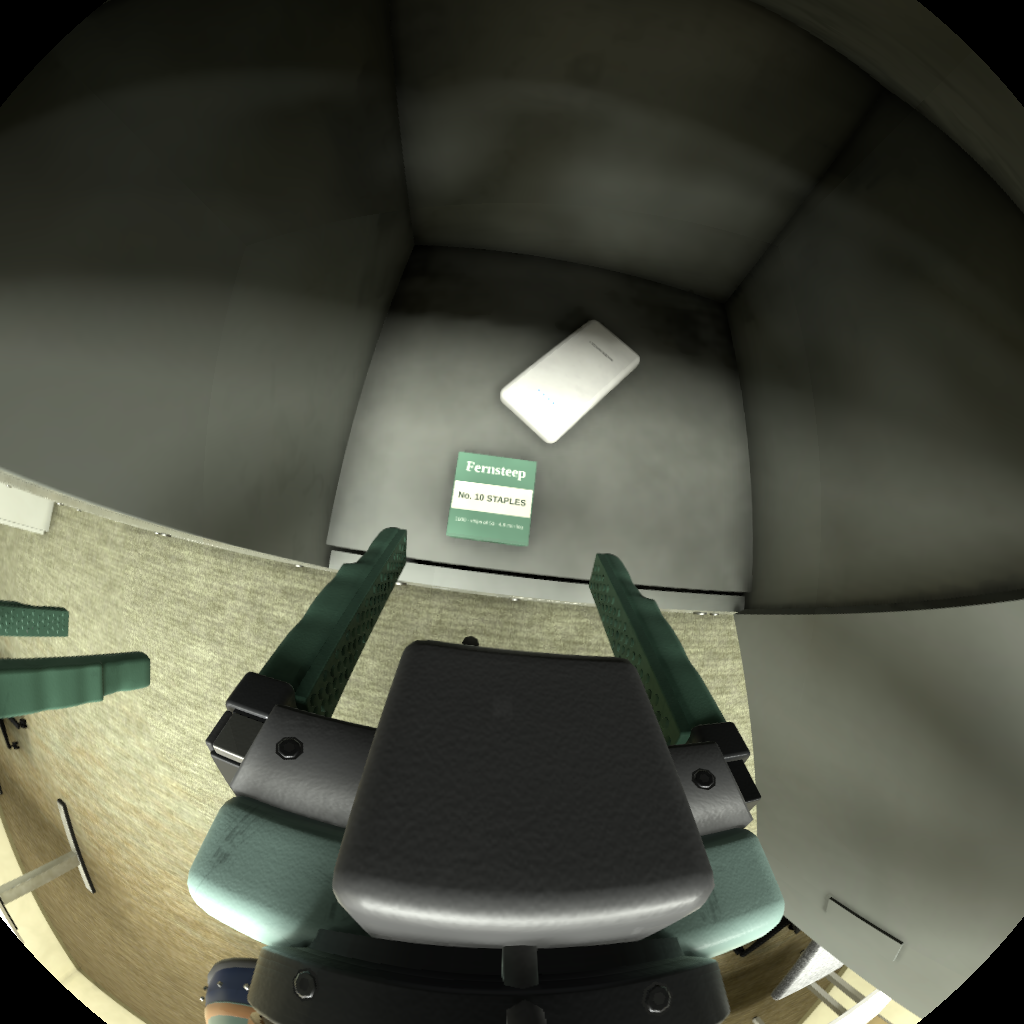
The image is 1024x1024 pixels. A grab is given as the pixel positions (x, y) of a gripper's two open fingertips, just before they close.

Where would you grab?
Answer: [[539, 351], [607, 410]]

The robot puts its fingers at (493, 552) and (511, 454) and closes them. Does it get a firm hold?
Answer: Yes

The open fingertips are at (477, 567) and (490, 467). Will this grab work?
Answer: No

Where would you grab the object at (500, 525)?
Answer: [[439, 494], [544, 507]]

